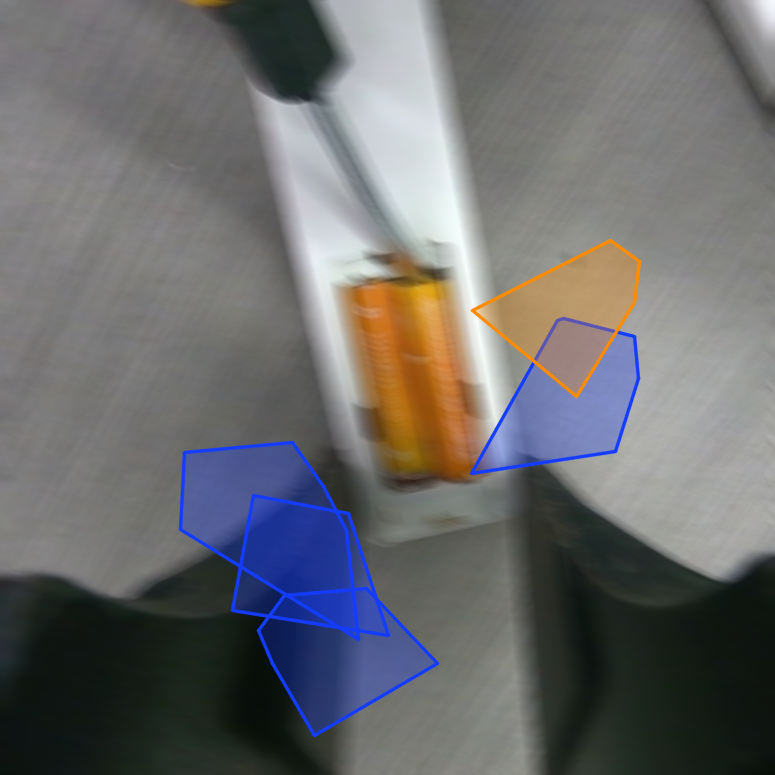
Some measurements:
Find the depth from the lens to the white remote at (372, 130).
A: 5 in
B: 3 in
A: 5 in
